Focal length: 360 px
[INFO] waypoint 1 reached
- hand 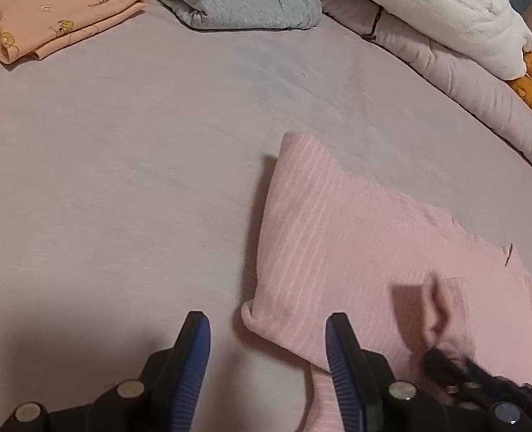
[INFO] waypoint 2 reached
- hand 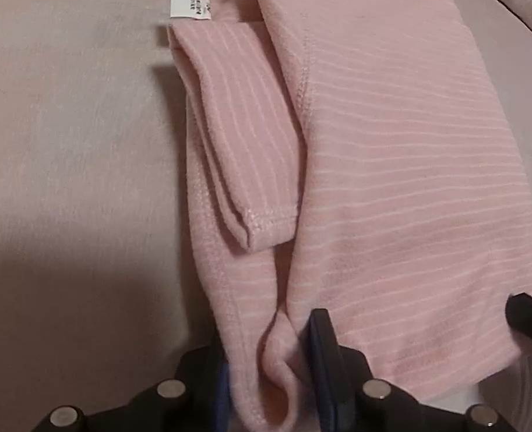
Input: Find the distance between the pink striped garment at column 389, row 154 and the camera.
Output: about 13.1 cm
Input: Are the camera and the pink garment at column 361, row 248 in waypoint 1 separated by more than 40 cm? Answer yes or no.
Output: no
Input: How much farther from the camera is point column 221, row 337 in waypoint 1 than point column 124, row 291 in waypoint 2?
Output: 8.1 cm
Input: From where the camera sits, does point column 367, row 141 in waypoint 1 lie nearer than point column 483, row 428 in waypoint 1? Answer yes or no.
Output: no
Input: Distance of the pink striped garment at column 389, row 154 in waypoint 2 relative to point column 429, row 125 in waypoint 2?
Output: about 3.5 cm
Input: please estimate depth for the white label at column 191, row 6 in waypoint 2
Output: about 16.3 cm
